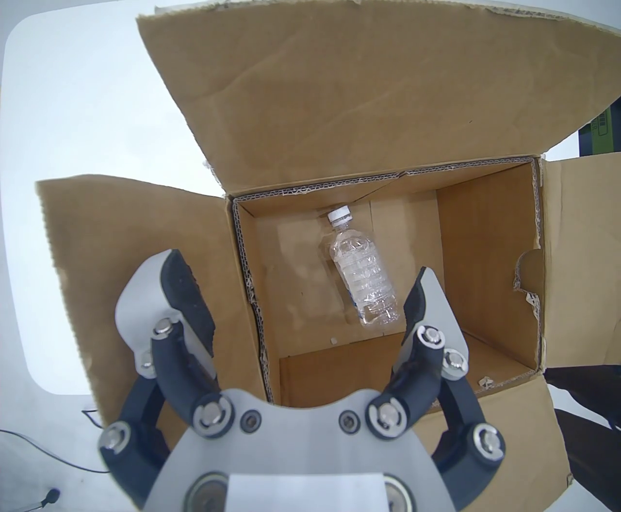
Query: How far does the point at (401, 462) lie from the point of view of this shot?
Result: Maybe 2.0 inches.
Query: Depth reading at the point at (299, 37)?
Result: I'd estimate 3.2 inches.
Query: Where along the depth axis is the bottle near (362, 274), counting from the camera?
Result: The bottle near (362, 274) sits about 12.9 inches away.
Query: Say whether the point at (136, 77) is located less than 5 inches from the camera that shot this.
Result: No.
Query: What's the distance to the point at (177, 100) from the camera position?
Result: It's about 3.8 inches away.
Query: What is the depth separation between the point at (444, 28) and the point at (62, 429), the farther of the two?
Result: Just about 32.7 inches.
Query: Estimate the true distance between the bottle near (362, 274) and the point at (130, 372).
Result: I get 11.2 inches.
